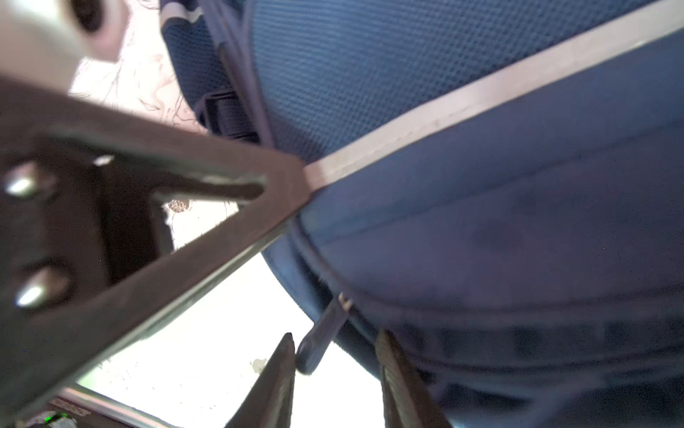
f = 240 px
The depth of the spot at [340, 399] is 192 millimetres.
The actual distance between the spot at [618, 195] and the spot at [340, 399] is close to 206 millimetres.
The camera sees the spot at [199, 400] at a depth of 214 millimetres.
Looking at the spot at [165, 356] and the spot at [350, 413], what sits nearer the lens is the spot at [350, 413].
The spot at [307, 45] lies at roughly 88 millimetres from the camera.
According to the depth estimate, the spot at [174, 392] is 218 millimetres from the camera.
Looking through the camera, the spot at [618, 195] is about 69 millimetres away.
